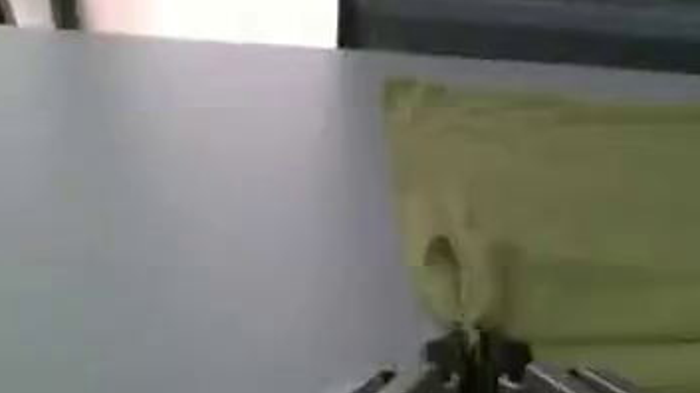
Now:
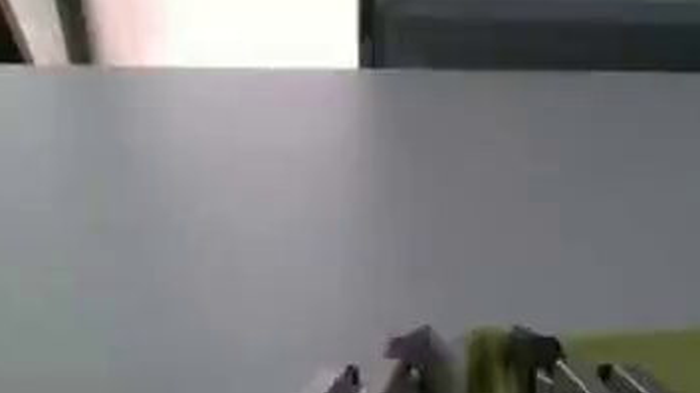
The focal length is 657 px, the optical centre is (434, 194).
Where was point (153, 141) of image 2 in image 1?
[116, 91]
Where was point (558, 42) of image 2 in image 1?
[534, 51]
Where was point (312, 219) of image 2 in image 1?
[248, 159]
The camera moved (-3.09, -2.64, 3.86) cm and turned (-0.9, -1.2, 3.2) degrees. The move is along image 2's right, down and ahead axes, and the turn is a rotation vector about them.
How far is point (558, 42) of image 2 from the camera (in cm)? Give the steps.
Same point in image 1: (534, 51)
Lens distortion: small
Without the rotation = (534, 51) rotated by (0.9, 1.2, -3.2) degrees = (540, 34)
Disparity in x = 540 − 558 = -18 px
Pixels from centre = 540 − 434 = 106 px
Depth = (focal length × move right − pixels from centre × move ahead) ÷ disparity = (657 × (-3.09) − 106 × 3.86) ÷ (-18) = (-2030.13 − 409.16) ÷ (-18) = -2439.29 ÷ (-18) = 135.5 cm
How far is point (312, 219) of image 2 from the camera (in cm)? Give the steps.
Same point in image 1: (248, 159)
Lens distortion: small
Without the rotation = (248, 159) rotated by (0.9, 1.2, -3.2) degrees = (261, 159)
Disparity in y = 159 − 219 = -60 px
Pixels from centre = 159 − 194 = -35 px
Depth = (focal length × move down − pixels from centre × move ahead) ÷ disparity = (657 × (-2.64) − (-35) × 3.86) ÷ (-60) = (-1734.48 − (-135.1)) ÷ (-60) = -1599.38 ÷ (-60) = 26.7 cm
